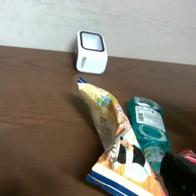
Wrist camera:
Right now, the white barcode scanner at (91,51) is seventeen inches from the gripper tips.
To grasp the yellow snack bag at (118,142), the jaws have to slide right.
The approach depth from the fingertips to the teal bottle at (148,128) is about eight inches.
